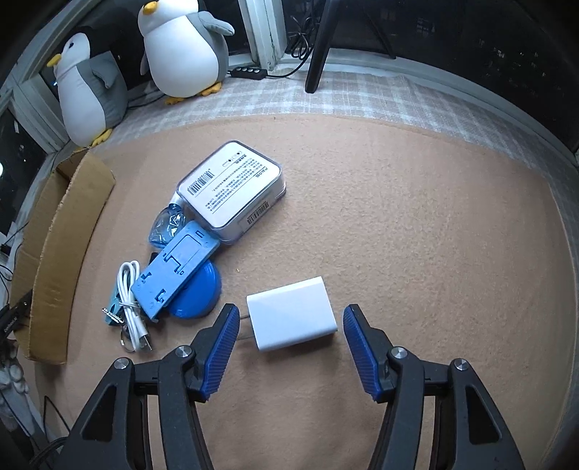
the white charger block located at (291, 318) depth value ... 0.12 meters
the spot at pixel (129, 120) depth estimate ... 0.29 meters
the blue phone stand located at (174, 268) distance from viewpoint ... 0.14 meters
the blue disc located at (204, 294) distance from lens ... 0.14 meters
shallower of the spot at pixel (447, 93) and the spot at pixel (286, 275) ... The spot at pixel (286, 275)
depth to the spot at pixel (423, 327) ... 0.13 meters
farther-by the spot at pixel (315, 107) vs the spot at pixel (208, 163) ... 0.05 meters
